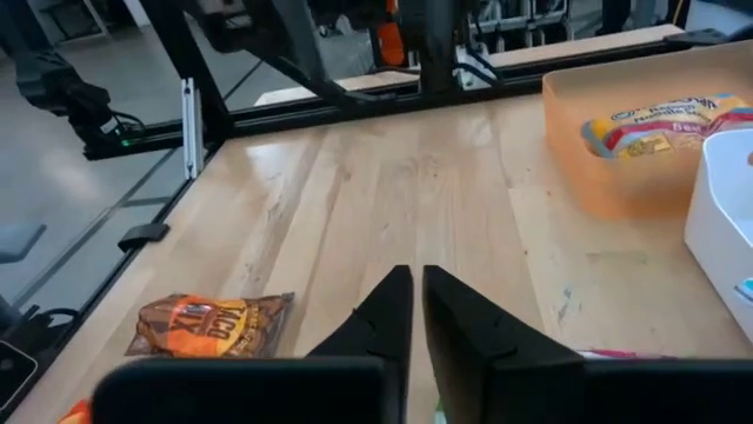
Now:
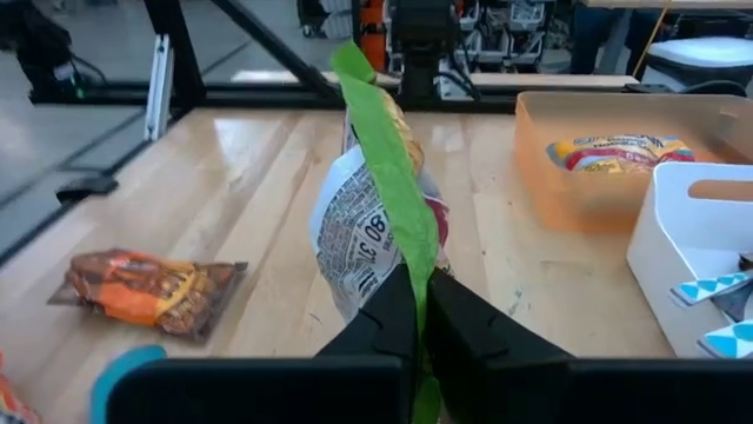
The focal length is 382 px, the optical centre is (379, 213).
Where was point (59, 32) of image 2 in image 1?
[97, 93]
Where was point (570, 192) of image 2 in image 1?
[611, 178]
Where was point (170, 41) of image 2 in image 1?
[194, 82]
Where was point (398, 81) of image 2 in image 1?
[417, 78]
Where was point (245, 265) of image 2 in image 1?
[292, 295]
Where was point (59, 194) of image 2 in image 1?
[121, 244]
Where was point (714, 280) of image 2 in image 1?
out of view
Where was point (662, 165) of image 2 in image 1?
[714, 137]
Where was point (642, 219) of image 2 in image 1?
[697, 199]
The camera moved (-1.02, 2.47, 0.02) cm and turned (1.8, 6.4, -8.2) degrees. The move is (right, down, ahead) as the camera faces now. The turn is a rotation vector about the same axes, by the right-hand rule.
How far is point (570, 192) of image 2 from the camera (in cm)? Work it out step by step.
In image 1: (611, 178)
Lens distortion: small
Corrected for the turn = (611, 178) rotated by (-1.8, -6.4, 8.2) degrees = (558, 220)
Disparity in y = 220 - 192 = 28 px
Pixels from centre = 220 - 213 = 7 px
Depth = (focal length * move down - pixels from centre * move ahead) / disparity = (382 * 2.47 - 7 * 0.02) / 28 = (943.54 - 0.14) / 28 = 943.4 / 28 = 33.7 cm
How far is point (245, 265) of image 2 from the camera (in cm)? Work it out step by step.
In image 1: (292, 295)
Lens distortion: small
Corrected for the turn = (292, 295) rotated by (-1.8, -6.4, 8.2) degrees = (233, 294)
Disparity in y = 294 - 265 = 29 px
Pixels from centre = 294 - 213 = 81 px
Depth = (focal length * move down - pixels from centre * move ahead) / disparity = (382 * 2.47 - 81 * 0.02) / 29 = (943.54 - 1.62) / 29 = 941.92 / 29 = 32.5 cm
